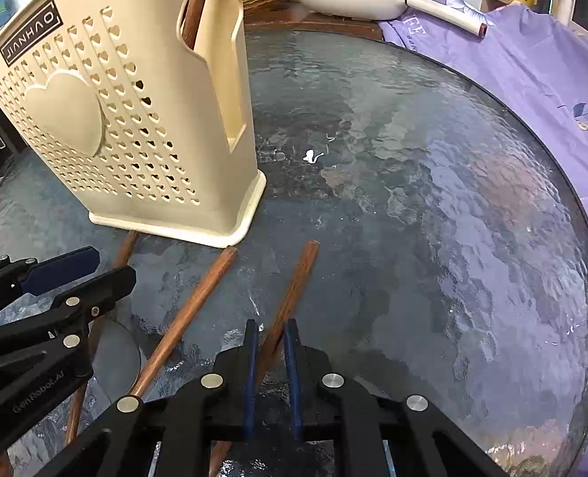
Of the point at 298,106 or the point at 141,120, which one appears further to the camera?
the point at 298,106

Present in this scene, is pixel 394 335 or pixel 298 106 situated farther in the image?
pixel 298 106

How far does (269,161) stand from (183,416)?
0.566ft

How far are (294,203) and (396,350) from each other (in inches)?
4.11

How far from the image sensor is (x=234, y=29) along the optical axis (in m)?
0.087

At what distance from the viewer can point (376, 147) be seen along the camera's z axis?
0.203 meters

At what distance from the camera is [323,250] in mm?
153

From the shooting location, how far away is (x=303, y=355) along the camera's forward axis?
91mm

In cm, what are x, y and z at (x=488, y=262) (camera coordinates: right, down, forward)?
(12.7, 1.3, 14.6)

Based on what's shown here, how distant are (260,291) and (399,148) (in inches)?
6.15

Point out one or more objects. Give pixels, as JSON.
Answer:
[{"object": "glass table", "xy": [426, 182]}]

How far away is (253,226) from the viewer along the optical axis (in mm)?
163

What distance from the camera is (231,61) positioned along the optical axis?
0.096 m

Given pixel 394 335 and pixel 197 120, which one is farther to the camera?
pixel 394 335

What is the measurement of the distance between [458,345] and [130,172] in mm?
188

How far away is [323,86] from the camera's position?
0.262 m

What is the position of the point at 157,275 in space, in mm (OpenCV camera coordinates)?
(-79, 21, 146)

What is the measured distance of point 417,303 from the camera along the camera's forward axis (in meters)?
0.135
